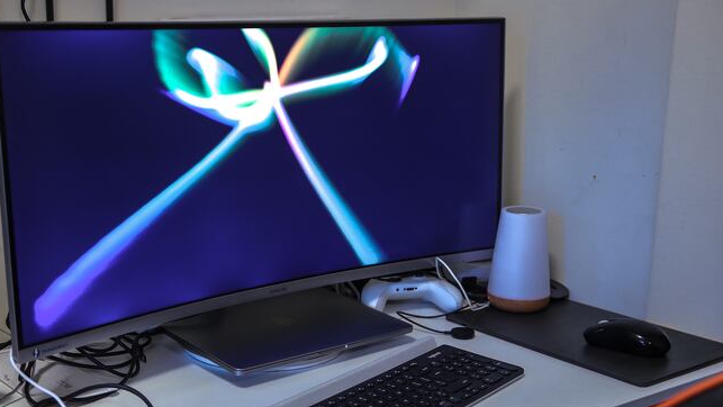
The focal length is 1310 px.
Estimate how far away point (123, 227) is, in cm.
155.6
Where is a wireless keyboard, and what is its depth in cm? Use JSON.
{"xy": [388, 406], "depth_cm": 151.4}
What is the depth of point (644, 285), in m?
1.799
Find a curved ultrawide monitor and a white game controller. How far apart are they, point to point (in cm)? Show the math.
Curved ultrawide monitor: pixel (236, 162), depth ≈ 164.3 cm
White game controller: pixel (413, 292), depth ≈ 185.5 cm
Difference in the image plane ≈ 29.7 cm
Depth difference = 185.5 − 164.3 = 21.2 cm
Distance = √(difference in the image plane² + depth difference²) = √(29.7² + 21.2²) = 36.5 cm
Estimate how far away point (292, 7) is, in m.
1.903
